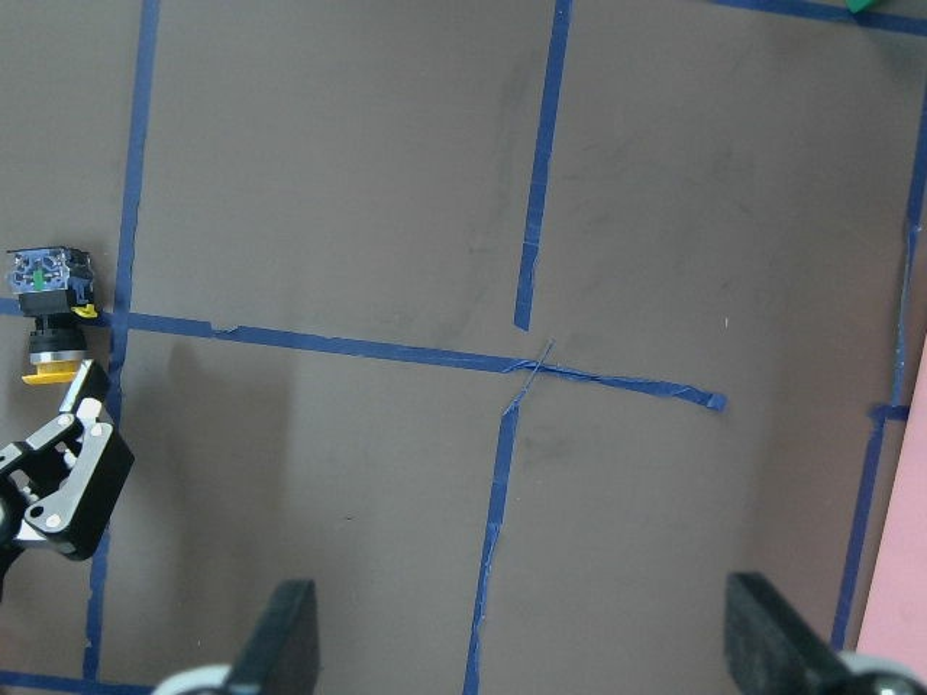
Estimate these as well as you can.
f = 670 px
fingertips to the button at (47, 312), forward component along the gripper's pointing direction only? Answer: I'd say 21.9 centimeters.
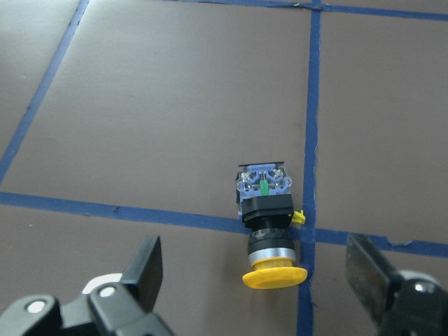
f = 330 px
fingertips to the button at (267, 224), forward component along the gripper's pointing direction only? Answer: I'd say 4.8 centimeters.
